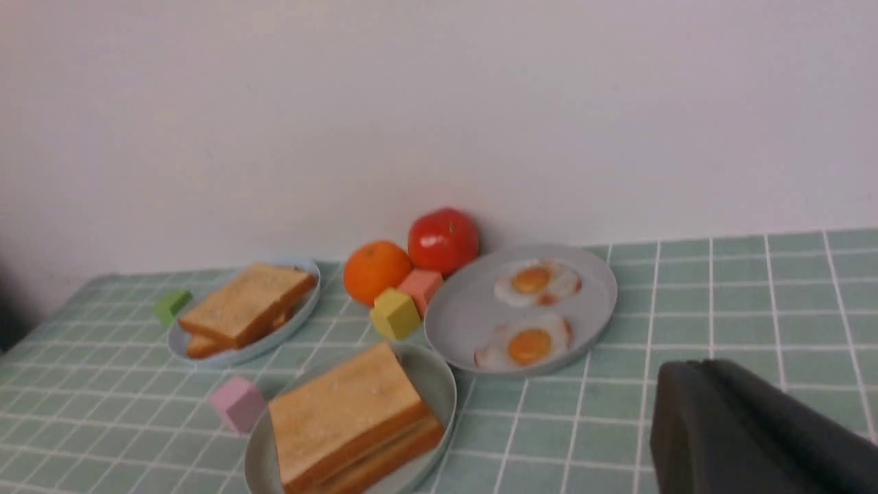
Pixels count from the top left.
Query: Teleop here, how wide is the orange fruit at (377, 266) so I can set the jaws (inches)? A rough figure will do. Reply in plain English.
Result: Edge to edge, the orange fruit at (377, 266) spans 3 in.
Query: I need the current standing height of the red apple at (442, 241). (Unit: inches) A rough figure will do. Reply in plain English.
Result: The red apple at (442, 241) stands 3 in high.
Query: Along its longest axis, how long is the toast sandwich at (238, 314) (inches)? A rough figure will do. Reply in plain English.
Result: At full length, the toast sandwich at (238, 314) measures close to 5 in.
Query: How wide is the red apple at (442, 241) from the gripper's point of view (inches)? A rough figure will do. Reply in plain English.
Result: The real width of the red apple at (442, 241) is roughly 3 in.
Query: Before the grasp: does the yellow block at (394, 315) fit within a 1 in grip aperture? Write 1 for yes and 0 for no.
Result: 0
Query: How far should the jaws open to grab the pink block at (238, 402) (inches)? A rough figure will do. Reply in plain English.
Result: The pink block at (238, 402) is roughly 2 in across.
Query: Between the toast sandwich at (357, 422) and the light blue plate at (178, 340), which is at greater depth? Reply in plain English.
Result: In terms of distance to the camera, between the toast sandwich at (357, 422) and the light blue plate at (178, 340) the larger belongs to the light blue plate.
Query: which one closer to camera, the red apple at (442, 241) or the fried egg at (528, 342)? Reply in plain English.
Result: In the depth comparison of the red apple at (442, 241) and the fried egg at (528, 342), the closer one is the fried egg.
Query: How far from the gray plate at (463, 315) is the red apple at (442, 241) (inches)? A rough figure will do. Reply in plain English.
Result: The gray plate at (463, 315) lies at a distance from the red apple at (442, 241) of about 3 in.
